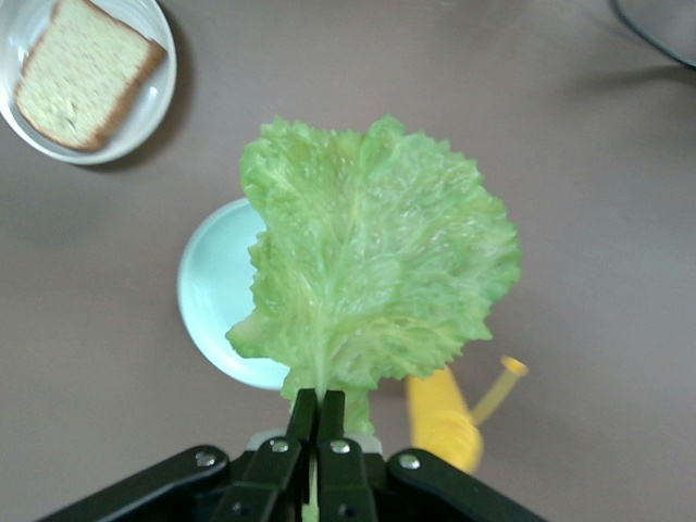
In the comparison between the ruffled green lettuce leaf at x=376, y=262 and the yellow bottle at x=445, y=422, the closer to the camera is the ruffled green lettuce leaf.
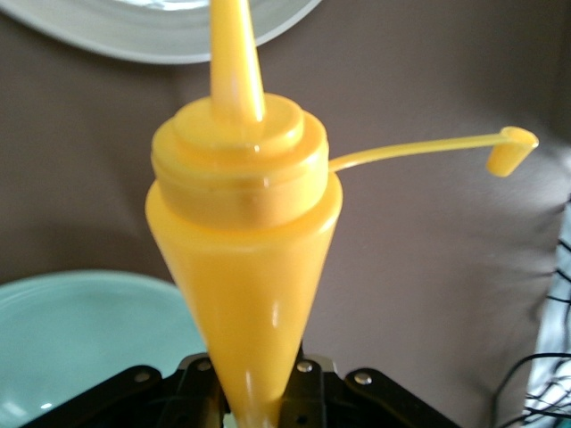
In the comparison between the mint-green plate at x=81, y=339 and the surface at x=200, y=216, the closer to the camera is the surface at x=200, y=216.
